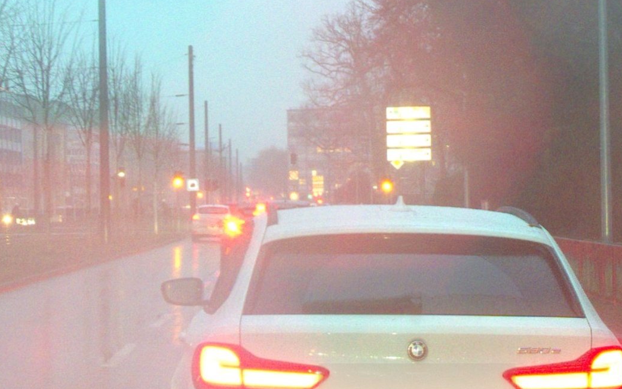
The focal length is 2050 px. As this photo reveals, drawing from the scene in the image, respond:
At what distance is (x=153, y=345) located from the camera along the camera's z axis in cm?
714

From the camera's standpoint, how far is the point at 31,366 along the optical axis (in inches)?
279

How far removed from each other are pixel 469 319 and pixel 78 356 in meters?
1.37

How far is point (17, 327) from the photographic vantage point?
272 inches

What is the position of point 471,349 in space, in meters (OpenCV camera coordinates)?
(0.56, 0.54, 7.13)

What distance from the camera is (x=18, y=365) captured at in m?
7.05

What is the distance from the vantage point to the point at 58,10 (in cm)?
1703

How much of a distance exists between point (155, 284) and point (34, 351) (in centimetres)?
48

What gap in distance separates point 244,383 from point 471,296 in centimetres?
85

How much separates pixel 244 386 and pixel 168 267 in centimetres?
49

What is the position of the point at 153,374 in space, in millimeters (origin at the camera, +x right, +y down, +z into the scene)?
(-552, 628, 7139)

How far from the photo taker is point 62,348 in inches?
281

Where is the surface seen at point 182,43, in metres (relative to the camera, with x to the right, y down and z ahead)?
(-1.06, -1.24, 16.86)

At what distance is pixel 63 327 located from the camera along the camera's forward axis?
710cm

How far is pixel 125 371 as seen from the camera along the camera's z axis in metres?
7.04

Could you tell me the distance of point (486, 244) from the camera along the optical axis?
23.8 feet
